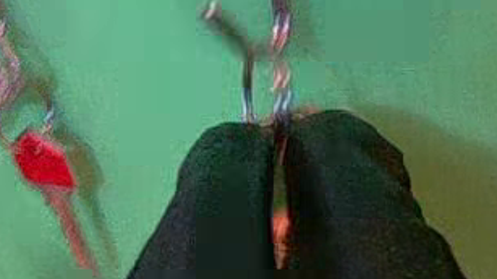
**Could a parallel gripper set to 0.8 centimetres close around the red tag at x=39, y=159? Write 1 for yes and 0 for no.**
0

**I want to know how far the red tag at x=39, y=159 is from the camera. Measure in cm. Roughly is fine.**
17 centimetres.

